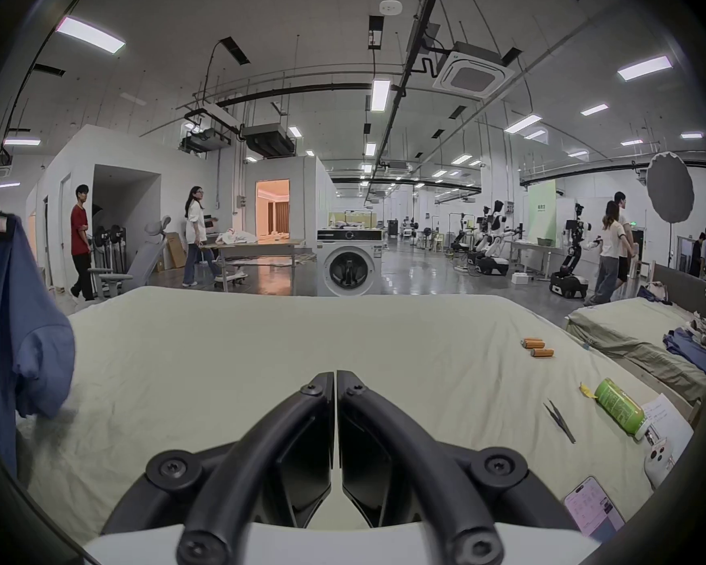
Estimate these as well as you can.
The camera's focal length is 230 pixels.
pixel <201, 392> to pixel <258, 209> dist (cm):
765.0
pixel <158, 365> z-depth (cm):
39.4
distance from camera to pixel <515, 367> (cm):
44.6
pixel <513, 299> distance to camera (cm):
276.5
measured depth of pixel <258, 209> (cm):
694.7
